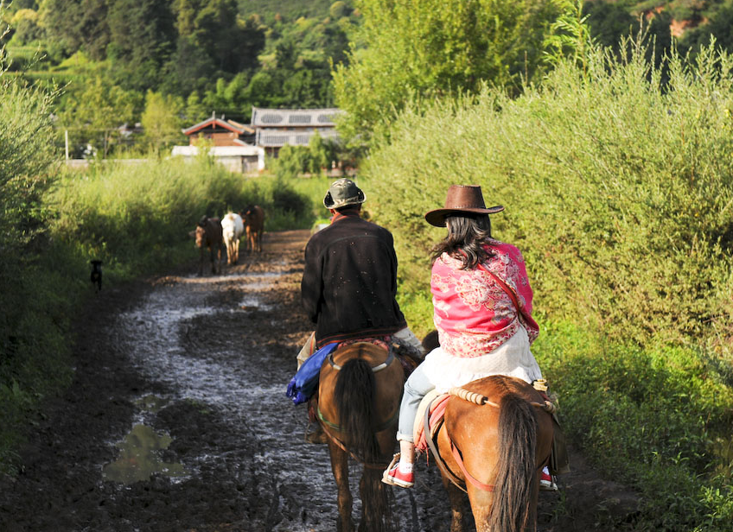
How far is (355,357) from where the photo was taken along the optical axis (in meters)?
11.7

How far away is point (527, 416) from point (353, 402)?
10.3 feet

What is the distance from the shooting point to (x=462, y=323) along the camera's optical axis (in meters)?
9.41

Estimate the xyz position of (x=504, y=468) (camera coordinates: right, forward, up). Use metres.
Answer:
(0.71, 8.26, -1.05)

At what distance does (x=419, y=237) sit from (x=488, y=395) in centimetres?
2257

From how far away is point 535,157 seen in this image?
70.7 feet

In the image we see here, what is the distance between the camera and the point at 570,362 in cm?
1863

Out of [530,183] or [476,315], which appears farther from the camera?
[530,183]

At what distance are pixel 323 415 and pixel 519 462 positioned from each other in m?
3.99

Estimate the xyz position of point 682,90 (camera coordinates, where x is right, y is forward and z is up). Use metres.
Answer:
(3.54, 17.95, 1.97)

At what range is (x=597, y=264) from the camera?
1994cm

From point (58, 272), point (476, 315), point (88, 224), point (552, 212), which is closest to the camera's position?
point (476, 315)

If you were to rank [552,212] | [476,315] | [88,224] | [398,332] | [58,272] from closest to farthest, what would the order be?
[476,315], [398,332], [552,212], [58,272], [88,224]

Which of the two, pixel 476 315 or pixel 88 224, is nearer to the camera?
pixel 476 315

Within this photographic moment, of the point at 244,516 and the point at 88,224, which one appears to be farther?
the point at 88,224

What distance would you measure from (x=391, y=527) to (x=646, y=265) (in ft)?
24.1

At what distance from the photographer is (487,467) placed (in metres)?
8.52

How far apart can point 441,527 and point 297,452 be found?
3.89 m

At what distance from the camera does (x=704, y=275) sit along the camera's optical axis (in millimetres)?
17168

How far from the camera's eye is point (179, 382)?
22.4 meters

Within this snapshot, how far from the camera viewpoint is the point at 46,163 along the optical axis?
29.3m

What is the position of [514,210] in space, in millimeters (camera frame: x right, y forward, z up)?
(2236, 24158, 841)

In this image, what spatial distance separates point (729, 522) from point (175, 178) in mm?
50581
